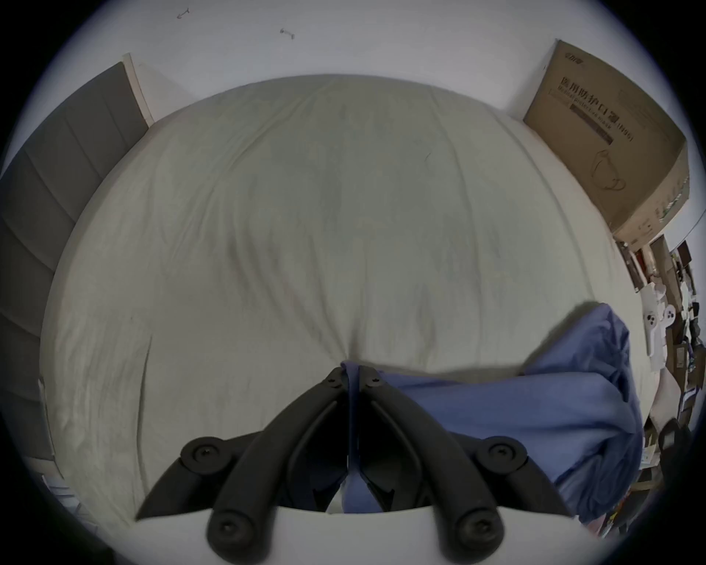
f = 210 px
At what distance from the camera does the point at <386, 401> appear? Answer in centimetres. Number only.
7.3
At what distance from the camera does the point at <230, 426> appear? Answer in centimetres. Number only.
9.8
At what distance from the camera does the point at <194, 328> appear? Answer in centimetres. Number only.
12.2
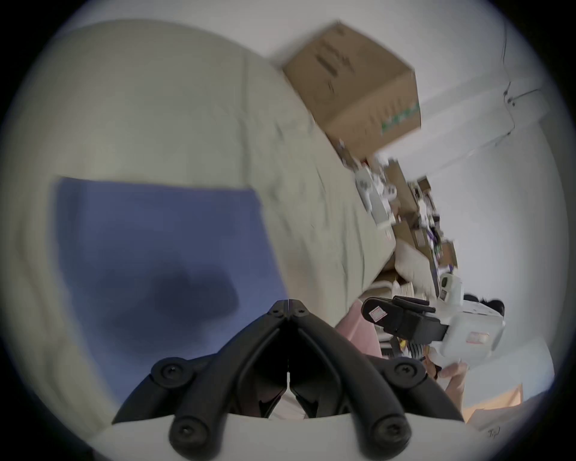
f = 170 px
At what distance from the camera does the point at <274, 82> appear? Answer in centimetres. Number only.
49.3
At what distance from the camera does the point at <279, 207> appear? Answer in centimetres. Number only.
26.3
At what distance from the camera does the point at <384, 286> appear? Answer in centimetres. Number only.
73.5
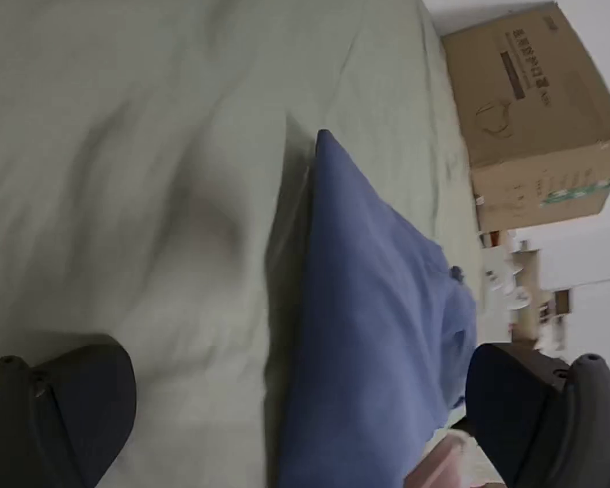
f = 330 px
At what distance from the camera does the point at <277, 477> appear? Answer in centimetres. Number only.
12.6
At what distance from the camera does the point at <164, 449> appear? Answer in centimetres. Number only.
8.6
At what distance from the camera does the point at <357, 127> appear? Answer in centimetres. Number only.
21.8
